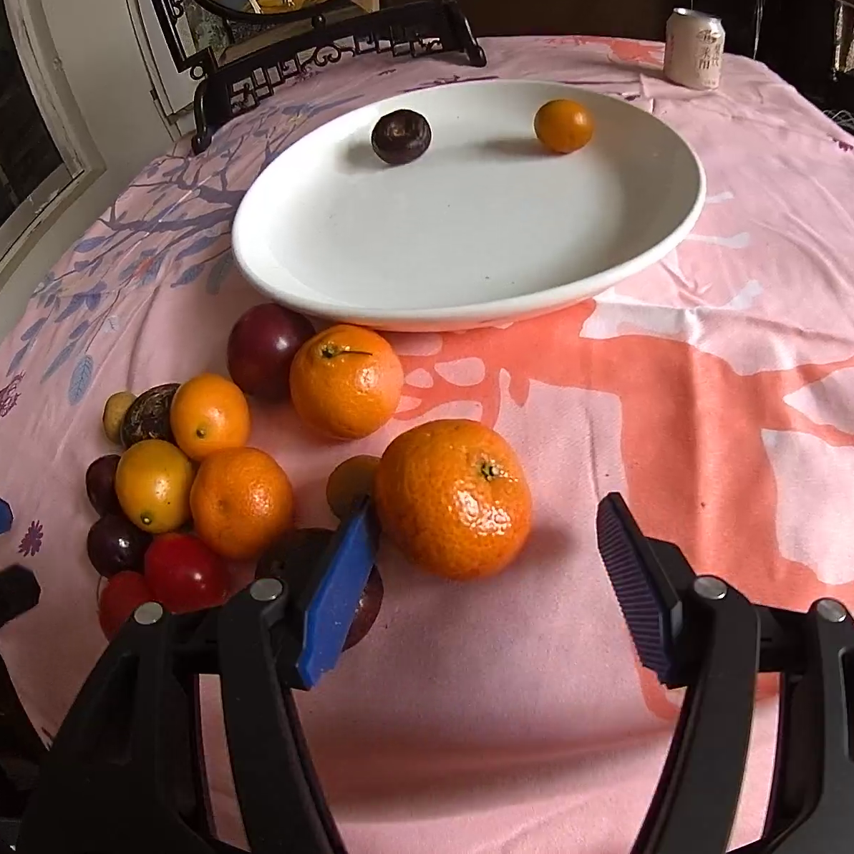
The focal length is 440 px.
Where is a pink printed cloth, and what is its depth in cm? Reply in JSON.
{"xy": [784, 389], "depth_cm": 14.5}
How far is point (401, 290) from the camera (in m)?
0.188
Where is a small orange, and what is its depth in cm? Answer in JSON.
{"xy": [563, 126], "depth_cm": 22.5}
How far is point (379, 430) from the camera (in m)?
0.157
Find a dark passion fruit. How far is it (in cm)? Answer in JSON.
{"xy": [402, 135], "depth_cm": 24.7}
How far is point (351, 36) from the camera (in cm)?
41.1
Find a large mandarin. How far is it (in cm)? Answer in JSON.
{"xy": [454, 498], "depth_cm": 10.2}
